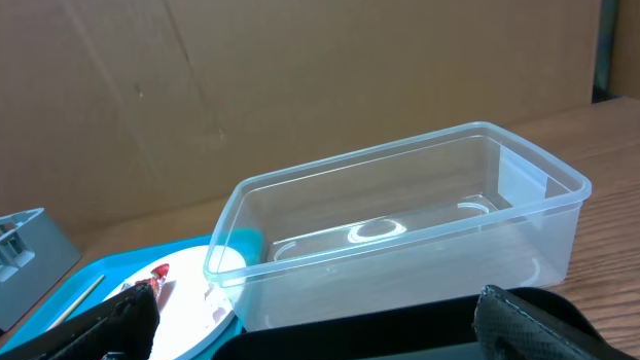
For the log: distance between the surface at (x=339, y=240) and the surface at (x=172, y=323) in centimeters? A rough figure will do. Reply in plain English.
Roughly 21 cm in a straight line.
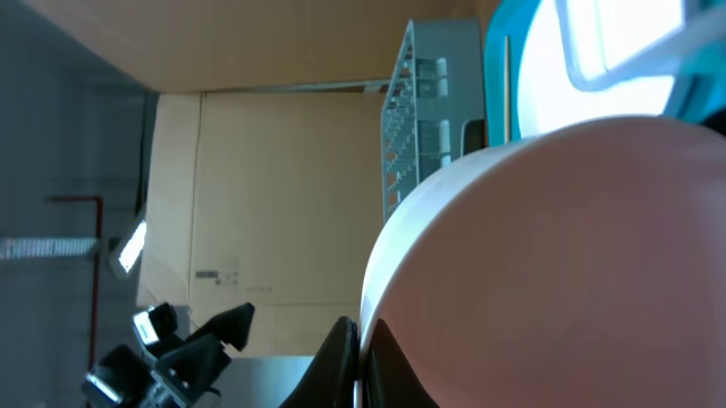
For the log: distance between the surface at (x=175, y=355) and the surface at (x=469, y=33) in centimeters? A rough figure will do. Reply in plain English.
Roughly 58 cm in a straight line.
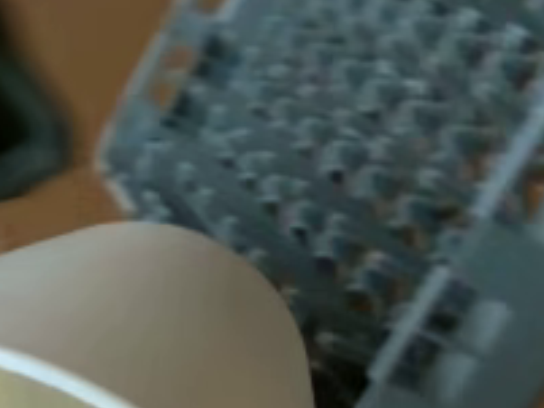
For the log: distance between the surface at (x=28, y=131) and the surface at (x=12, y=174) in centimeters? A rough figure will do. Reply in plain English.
Roughly 2 cm in a straight line.
